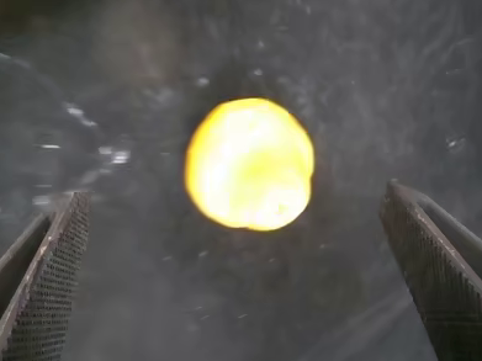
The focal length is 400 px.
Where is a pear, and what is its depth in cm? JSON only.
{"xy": [249, 164], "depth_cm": 20.4}
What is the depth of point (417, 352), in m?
0.354
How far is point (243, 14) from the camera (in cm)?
23.8
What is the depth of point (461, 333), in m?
0.085
